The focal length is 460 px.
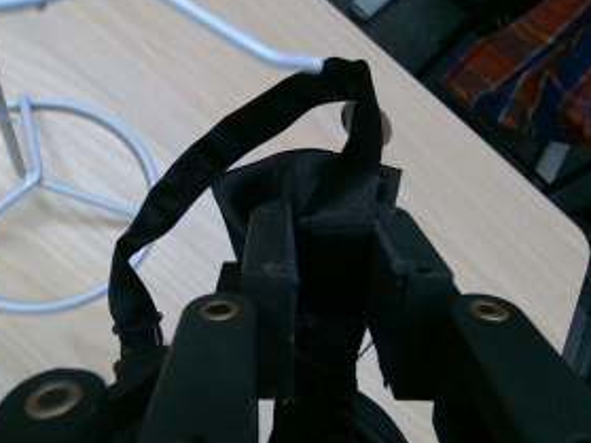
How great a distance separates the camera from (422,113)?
1.411 ft

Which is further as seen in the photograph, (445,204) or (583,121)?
(583,121)

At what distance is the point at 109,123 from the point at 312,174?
24.0 cm

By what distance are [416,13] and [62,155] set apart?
1.369 metres

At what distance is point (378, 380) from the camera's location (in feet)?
1.057

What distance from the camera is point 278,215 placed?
98mm

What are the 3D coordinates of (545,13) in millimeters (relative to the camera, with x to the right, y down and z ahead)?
(468, -390, 857)

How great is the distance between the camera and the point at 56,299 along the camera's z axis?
0.857ft

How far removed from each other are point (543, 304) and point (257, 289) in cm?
40.2

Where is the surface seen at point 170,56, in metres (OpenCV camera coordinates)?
(-0.096, -0.127, 0.347)

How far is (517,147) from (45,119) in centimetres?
122.0

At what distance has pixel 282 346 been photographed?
78mm

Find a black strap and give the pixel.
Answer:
(187, 183)

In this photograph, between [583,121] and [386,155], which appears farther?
[583,121]

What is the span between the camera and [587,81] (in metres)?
0.819

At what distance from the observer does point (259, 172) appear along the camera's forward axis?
119mm

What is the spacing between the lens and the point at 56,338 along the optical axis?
0.257 metres

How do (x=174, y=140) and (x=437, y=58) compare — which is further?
(x=437, y=58)
